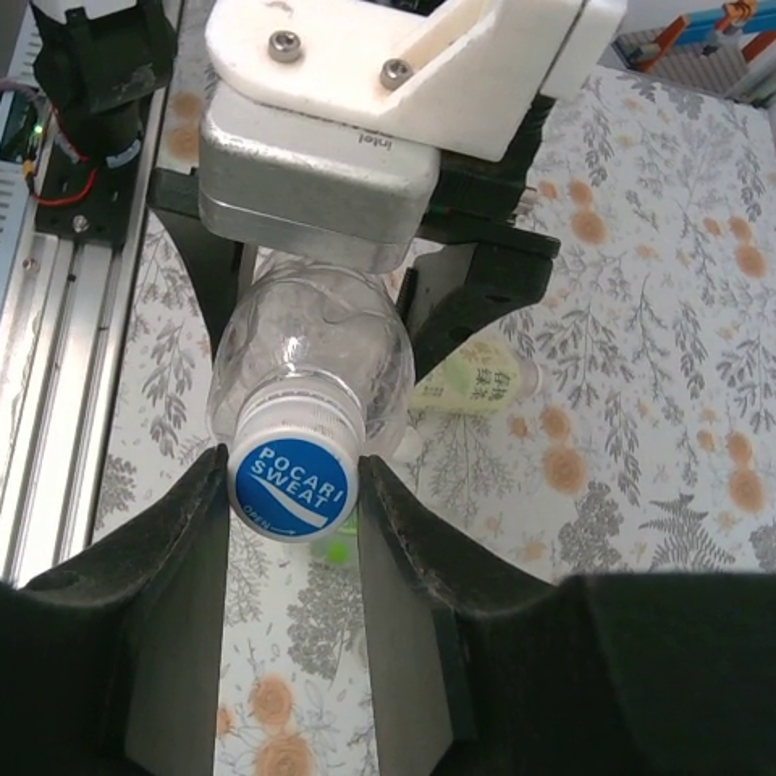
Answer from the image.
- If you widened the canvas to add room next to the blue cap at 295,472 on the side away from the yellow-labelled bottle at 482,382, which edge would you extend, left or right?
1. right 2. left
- 2.
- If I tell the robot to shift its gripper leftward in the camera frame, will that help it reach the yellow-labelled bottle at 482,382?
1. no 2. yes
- 1.
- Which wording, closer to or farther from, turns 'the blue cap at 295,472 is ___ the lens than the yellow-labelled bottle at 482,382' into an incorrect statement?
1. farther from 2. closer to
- 1.
